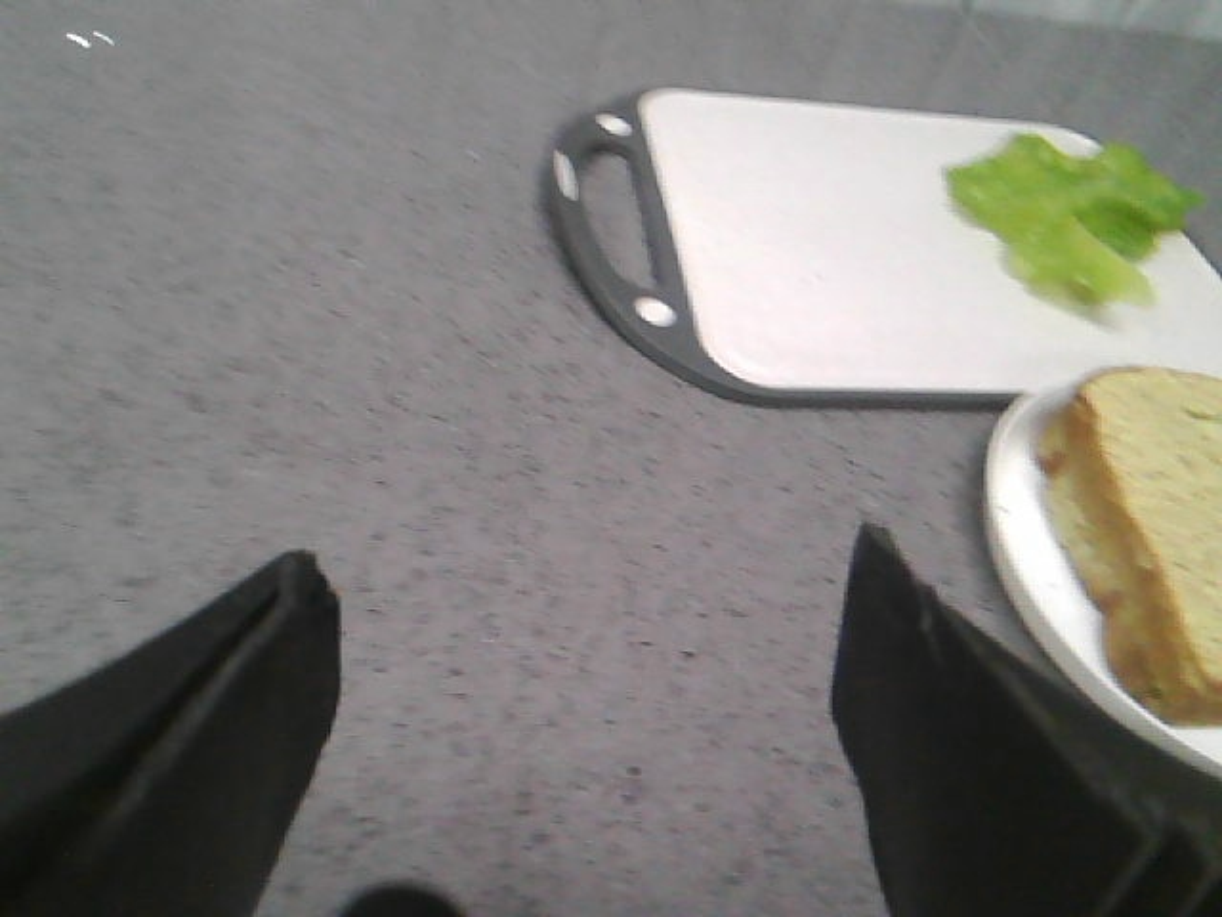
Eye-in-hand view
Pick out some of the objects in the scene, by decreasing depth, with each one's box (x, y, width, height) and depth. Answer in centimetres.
- green lettuce: [945, 134, 258, 172], 47.1 cm
- white cutting board: [638, 90, 584, 304], 45.5 cm
- bread slice: [1039, 367, 183, 357], 35.0 cm
- white plate: [985, 386, 237, 392], 34.6 cm

